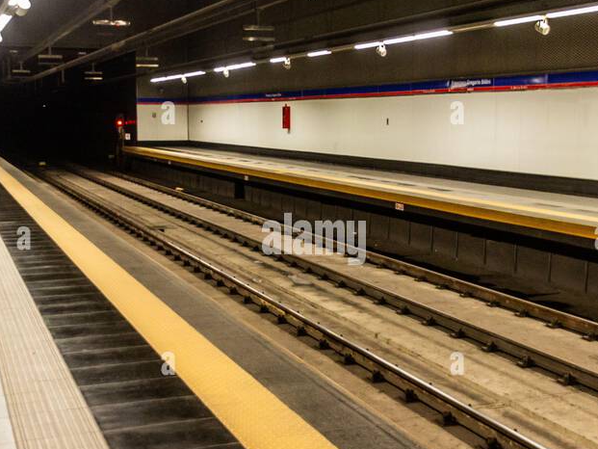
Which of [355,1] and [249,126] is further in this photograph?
[249,126]

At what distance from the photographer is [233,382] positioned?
256 inches

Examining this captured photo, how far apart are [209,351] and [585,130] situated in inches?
351

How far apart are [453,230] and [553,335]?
5.71m

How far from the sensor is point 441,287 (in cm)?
1199

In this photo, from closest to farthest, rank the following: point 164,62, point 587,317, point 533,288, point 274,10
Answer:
point 587,317 < point 533,288 < point 274,10 < point 164,62

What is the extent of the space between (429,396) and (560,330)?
10.9 feet

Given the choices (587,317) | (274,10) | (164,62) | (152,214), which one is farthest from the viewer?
(164,62)

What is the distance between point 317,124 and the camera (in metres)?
24.4

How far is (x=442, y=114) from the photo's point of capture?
17.9 m

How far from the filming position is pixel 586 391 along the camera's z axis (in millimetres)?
7256

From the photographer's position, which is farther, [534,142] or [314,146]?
[314,146]

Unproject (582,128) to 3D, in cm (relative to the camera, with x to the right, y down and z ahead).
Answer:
(470, -158, 1400)

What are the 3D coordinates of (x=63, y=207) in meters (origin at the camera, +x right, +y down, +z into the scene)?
(-6.04, -0.41, 21.74)

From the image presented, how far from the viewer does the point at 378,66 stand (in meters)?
20.4

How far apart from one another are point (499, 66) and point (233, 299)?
7.66 meters

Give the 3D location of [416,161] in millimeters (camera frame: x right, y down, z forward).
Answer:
(2664, -1412, 19105)

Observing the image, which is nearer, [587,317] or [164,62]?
[587,317]

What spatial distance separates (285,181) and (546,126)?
6808mm

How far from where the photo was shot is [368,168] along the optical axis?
2153 centimetres

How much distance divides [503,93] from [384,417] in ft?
36.0

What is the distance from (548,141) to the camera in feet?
48.5

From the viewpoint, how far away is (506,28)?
15.8 metres
